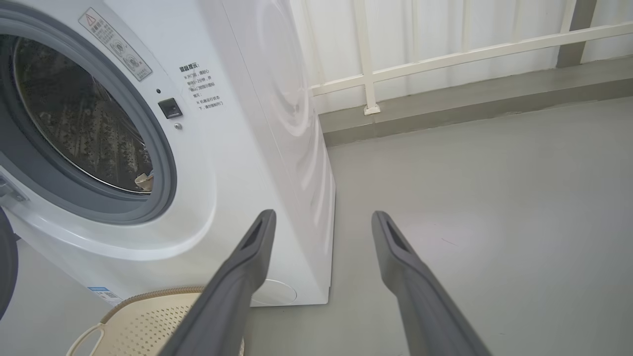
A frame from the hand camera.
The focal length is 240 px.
closer to camera: the spot at x=354, y=93 or the spot at x=493, y=317?
=> The spot at x=493, y=317.
Distance from camera to the white railing at pixel x=445, y=55: does it exceed 50 cm? Write 1 for yes and 0 for no.
=> 1
what depth is the spot at x=352, y=108 at
=> 107 cm.
